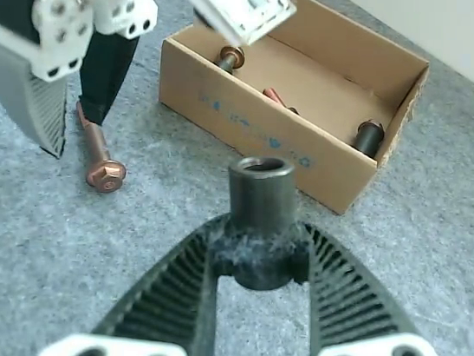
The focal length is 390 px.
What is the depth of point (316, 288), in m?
0.09
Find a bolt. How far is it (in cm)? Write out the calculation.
Location: (230, 60)
Endpoints: (220, 51), (242, 65)
Span in the image = sqrt((242 - 220)**2 + (65 - 51)**2) = 26 px
True span ~ 2.1 cm
Distance from the camera = focal length * true span / span in the image = 390 * 2.1 / 26 = 31.5 cm
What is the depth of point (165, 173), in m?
0.24
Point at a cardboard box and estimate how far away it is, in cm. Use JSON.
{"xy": [331, 68], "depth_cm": 35.5}
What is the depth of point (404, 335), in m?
0.08
